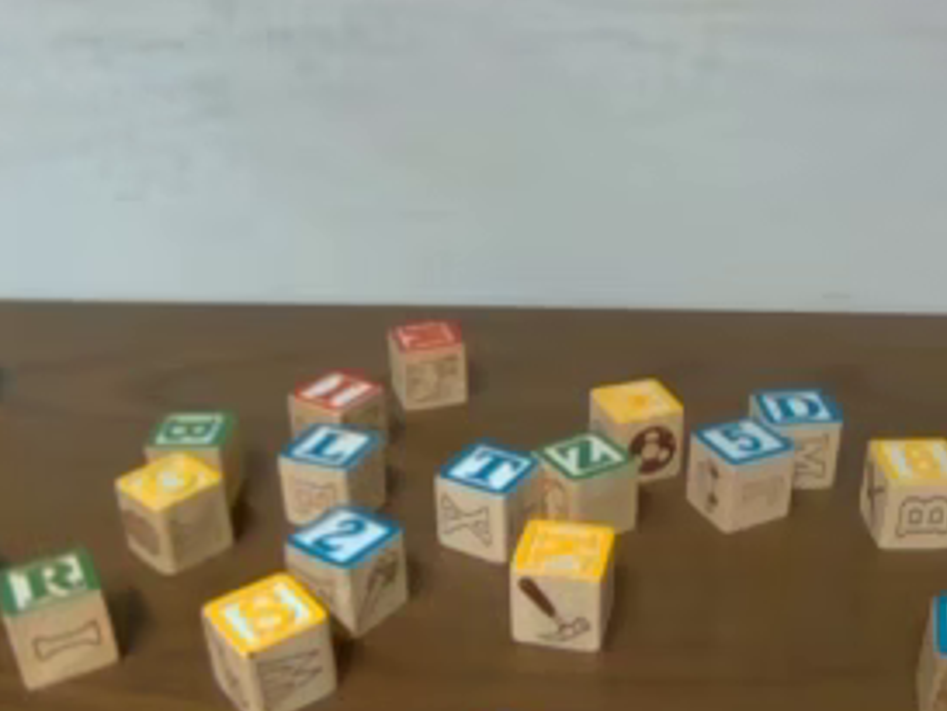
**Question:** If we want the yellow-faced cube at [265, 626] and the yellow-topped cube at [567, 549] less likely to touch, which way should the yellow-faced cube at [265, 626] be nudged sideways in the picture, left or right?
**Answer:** left

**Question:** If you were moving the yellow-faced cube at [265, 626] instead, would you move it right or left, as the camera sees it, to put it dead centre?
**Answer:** right

